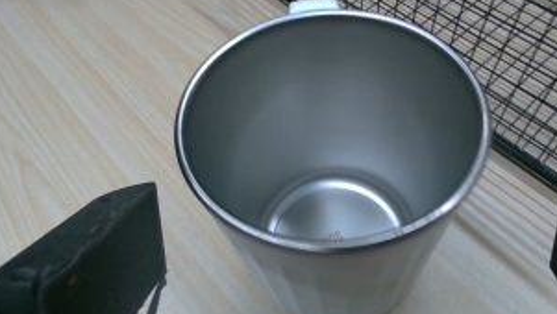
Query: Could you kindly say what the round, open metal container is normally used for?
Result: Holding drinks
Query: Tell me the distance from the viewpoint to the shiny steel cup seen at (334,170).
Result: About 19.5 cm
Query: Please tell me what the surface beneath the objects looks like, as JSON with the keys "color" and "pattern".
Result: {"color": "light beige", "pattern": "wood grain"}
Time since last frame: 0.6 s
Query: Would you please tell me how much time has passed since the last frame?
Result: 0.6 s
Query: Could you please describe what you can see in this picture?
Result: An empty metal cup with a shiny rim stands upright, seen from above at an angle, on a light wood-grain surface. A black wire mesh is in the upper right corner. Dark parts, probably the gripper's fingers, show at the left and right edges.
